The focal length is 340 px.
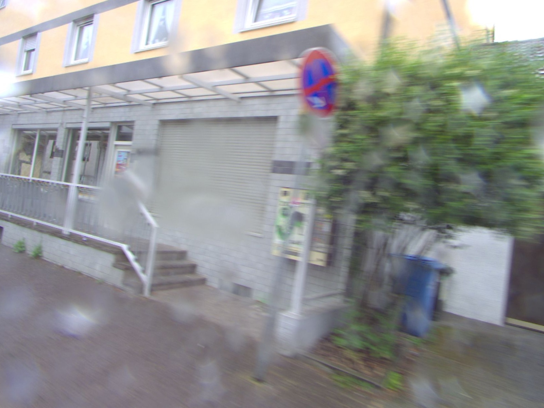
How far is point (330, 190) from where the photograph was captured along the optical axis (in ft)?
10.7

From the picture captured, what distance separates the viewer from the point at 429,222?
8.78ft

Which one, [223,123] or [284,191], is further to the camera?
[223,123]

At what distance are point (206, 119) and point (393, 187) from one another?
4.71 meters

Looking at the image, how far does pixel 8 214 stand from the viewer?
7.72 meters

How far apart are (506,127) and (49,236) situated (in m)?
7.31

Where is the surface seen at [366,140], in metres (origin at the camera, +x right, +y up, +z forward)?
(0.79, 0.51, 2.77)

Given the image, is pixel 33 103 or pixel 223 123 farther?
pixel 33 103

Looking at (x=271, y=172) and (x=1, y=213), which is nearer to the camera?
(x=271, y=172)

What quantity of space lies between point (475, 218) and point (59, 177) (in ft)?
33.8

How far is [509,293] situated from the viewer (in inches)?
227

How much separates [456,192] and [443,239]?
82 cm

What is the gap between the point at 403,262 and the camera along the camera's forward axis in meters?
3.86

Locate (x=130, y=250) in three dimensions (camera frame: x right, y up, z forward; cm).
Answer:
(-225, -71, 543)

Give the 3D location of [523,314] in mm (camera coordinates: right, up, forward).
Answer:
(4414, -1870, 5646)

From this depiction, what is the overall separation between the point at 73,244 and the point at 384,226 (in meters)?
5.43

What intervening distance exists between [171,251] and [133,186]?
2119 mm

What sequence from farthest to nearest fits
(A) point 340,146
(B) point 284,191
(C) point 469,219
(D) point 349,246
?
(B) point 284,191, (D) point 349,246, (A) point 340,146, (C) point 469,219

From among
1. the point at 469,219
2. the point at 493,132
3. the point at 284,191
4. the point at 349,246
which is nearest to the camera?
the point at 493,132

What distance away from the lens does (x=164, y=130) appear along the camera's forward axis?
746 centimetres

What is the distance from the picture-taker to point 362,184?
3.03m

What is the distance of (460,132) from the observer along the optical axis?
2.61m

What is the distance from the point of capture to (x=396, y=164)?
2826mm
